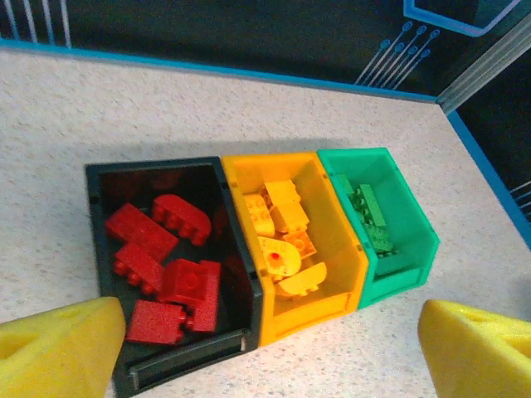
**Question:** How far is the black rectangular open-top bin at pixel (158,163) from the end effector fingertips?
(1) 22.9 cm
(2) 10.8 cm
**Answer:** (1) 22.9 cm

**Question:** How far is the yellow rectangular bin at pixel (270,159) from the end effector fingertips?
(1) 72.9 cm
(2) 44.0 cm
(3) 26.5 cm
**Answer:** (3) 26.5 cm

**Question:** How far is the green rectangular bin at pixel (358,153) from the end effector fingertips?
(1) 23.1 cm
(2) 52.5 cm
(3) 34.8 cm
**Answer:** (3) 34.8 cm

